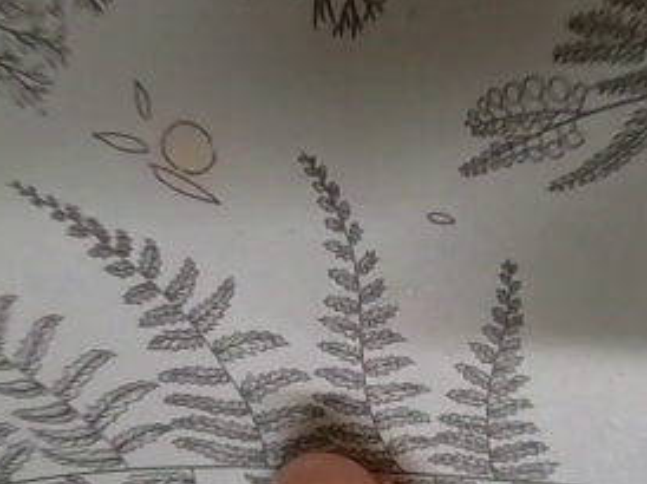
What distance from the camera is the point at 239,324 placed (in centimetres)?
13.1

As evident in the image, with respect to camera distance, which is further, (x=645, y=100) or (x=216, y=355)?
(x=216, y=355)

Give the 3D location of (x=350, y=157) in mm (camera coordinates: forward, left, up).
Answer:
(117, -3, 10)

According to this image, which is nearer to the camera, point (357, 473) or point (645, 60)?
point (645, 60)

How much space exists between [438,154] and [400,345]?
0.027 meters

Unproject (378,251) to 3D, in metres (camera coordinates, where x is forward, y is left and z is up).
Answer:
(0.121, -0.007, -0.001)

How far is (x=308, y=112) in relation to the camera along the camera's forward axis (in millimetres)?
116

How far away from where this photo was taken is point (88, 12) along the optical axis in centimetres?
11.8

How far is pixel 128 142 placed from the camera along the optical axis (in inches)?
4.86

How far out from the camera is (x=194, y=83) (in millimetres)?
118

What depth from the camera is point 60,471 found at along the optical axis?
15.1 cm

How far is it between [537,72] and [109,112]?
0.177ft

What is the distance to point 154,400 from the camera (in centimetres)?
14.0

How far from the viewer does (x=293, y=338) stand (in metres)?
0.129

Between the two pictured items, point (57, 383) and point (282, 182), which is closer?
point (282, 182)

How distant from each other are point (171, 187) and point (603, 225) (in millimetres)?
55

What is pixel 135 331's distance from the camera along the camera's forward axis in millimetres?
135

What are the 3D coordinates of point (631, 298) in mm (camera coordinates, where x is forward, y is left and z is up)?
(115, -37, -7)

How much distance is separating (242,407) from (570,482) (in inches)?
1.86

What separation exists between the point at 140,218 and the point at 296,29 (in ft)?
0.113
